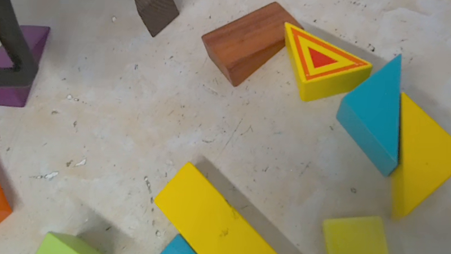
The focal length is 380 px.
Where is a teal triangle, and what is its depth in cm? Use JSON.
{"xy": [375, 115], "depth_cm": 19.2}
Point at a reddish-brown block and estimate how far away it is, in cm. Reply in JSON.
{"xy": [246, 42], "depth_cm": 23.3}
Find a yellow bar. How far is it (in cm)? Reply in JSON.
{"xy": [228, 248], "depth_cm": 19.7}
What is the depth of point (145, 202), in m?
0.228
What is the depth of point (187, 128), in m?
0.240
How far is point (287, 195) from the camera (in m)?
0.214
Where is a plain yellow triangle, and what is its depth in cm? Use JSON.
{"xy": [428, 153], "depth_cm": 18.0}
